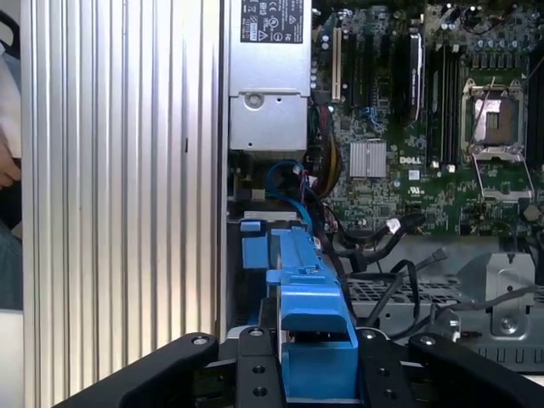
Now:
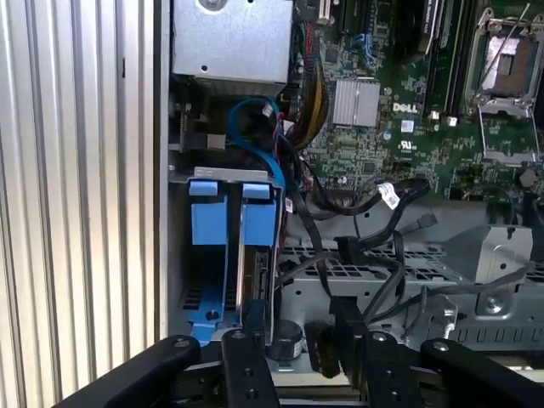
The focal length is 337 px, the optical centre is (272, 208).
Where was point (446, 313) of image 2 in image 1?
[452, 323]
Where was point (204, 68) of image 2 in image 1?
[250, 144]
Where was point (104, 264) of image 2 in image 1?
[168, 300]
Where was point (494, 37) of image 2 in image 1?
[478, 100]
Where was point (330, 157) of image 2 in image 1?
[350, 204]
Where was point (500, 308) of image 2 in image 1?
[514, 329]
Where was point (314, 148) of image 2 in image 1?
[337, 197]
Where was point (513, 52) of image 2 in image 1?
[498, 110]
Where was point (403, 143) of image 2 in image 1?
[412, 188]
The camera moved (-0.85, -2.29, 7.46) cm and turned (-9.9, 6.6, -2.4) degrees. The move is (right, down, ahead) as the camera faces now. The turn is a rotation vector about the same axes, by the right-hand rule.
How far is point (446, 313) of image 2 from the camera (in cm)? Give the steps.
In image 1: (452, 323)
Lens distortion: small
Corrected for the turn = (452, 323) rotated by (9.9, -6.6, 2.4) degrees = (395, 263)
Disparity in x = 395 - 446 = -51 px
Pixels from centre = 395 - 272 = 123 px
Depth = (focal length * move right - pixels from centre * move ahead) / disparity = (337 * (-0.85) - 123 * 7.46) / (-51) = (-286.45 - 917.58) / (-51) = -1204.03 / (-51) = 23.6 cm
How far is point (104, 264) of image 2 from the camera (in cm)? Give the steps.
In image 1: (168, 300)
Lens distortion: small
Corrected for the turn = (168, 300) rotated by (9.9, -6.6, 2.4) degrees = (125, 237)
Disparity in y = 237 - 264 = -27 px
Pixels from centre = 237 - 208 = 29 px
Depth = (focal length * move down - pixels from centre * move ahead) / disparity = (337 * (-2.29) - 29 * 7.46) / (-27) = (-771.73 - 216.34) / (-27) = -988.07 / (-27) = 36.6 cm
